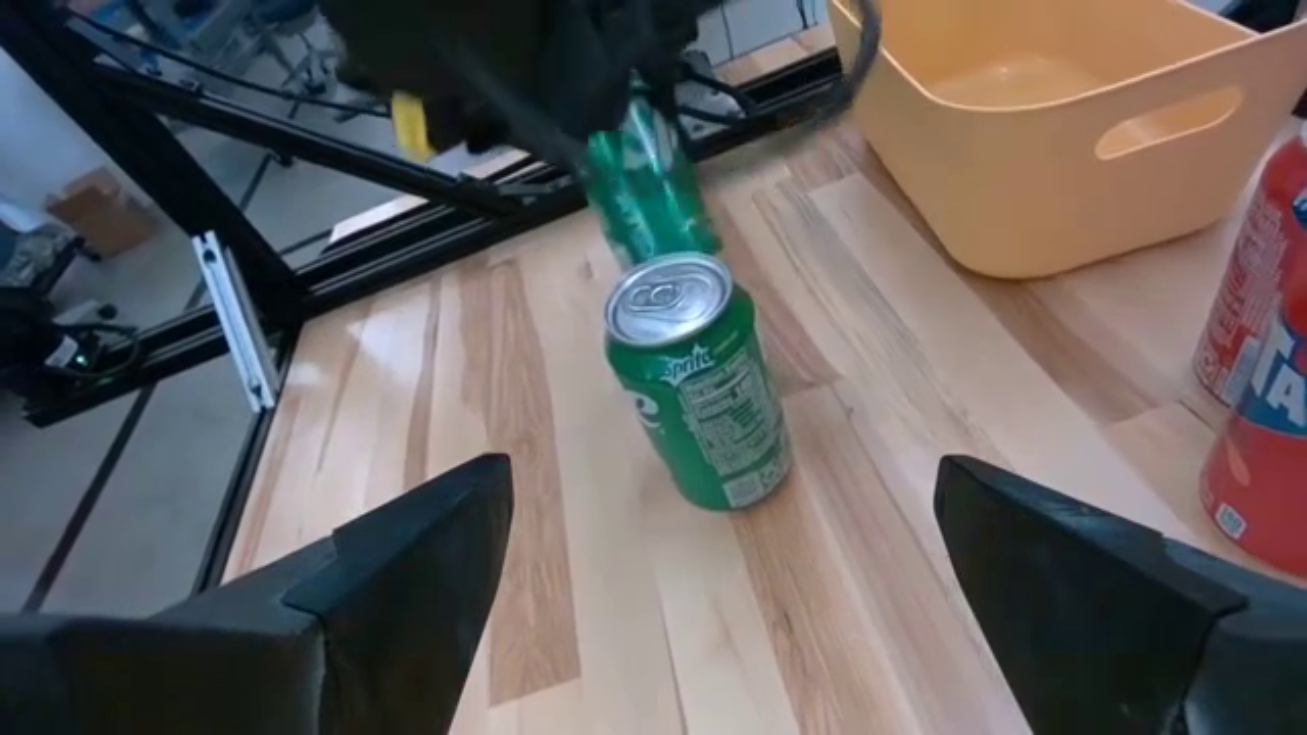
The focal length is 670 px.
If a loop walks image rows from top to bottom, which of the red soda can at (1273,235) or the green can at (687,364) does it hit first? the red soda can
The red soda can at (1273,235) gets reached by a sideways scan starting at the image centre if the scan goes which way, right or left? right
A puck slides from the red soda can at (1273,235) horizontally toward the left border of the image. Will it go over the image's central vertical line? yes
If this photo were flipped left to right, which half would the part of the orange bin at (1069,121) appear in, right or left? left
